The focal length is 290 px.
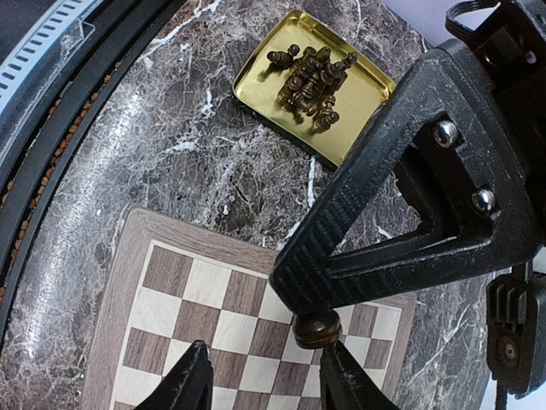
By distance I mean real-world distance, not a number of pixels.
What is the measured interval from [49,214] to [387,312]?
0.313m

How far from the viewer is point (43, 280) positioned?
0.580 ft

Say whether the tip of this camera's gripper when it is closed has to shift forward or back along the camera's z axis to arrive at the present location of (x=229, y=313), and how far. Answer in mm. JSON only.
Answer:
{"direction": "forward", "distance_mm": 112}

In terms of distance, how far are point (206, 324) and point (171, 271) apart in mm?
46

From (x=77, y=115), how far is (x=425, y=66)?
10.04 inches

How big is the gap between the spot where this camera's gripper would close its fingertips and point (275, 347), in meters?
0.134

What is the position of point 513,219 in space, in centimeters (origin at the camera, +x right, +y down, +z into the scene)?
(6.9, 0.4, 6.1)

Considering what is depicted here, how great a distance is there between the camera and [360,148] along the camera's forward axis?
0.073m

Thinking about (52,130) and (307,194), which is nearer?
(52,130)

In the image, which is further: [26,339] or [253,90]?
[253,90]

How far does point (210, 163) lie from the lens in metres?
0.247

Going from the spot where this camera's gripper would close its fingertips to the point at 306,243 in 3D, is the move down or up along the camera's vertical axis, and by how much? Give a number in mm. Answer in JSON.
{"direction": "up", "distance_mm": 42}

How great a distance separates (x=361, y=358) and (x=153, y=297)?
0.625ft

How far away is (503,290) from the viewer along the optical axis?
0.291ft

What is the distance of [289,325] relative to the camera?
220mm

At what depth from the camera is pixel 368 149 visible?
0.237 ft

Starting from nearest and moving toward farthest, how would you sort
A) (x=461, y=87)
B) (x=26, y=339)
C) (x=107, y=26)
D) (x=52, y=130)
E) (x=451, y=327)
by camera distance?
(x=461, y=87) < (x=26, y=339) < (x=52, y=130) < (x=107, y=26) < (x=451, y=327)

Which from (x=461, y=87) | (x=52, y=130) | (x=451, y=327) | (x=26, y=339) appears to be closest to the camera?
(x=461, y=87)

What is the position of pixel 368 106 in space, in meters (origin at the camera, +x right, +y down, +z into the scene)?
(0.129, -0.123, 0.334)

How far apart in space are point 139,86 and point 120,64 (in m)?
0.033

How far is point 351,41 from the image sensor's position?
0.353 m

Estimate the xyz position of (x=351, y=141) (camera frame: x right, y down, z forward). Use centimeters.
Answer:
(9.6, -7.1, 31.0)

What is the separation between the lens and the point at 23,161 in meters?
0.183

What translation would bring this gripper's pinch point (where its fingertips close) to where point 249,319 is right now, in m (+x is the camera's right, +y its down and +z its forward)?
(-0.012, 0.034, 0.116)

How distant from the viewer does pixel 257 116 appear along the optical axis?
0.268 meters

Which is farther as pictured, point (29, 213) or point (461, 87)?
point (29, 213)

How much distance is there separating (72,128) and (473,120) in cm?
26.7
